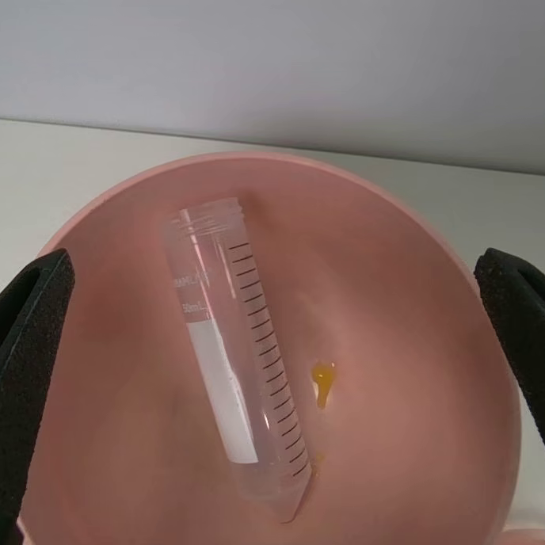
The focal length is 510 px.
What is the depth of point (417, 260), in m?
0.173
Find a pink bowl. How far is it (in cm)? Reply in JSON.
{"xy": [429, 261], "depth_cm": 16.9}
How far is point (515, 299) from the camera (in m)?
0.105
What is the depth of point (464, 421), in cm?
15.8
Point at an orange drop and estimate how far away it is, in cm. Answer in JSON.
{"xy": [325, 379], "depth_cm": 21.2}
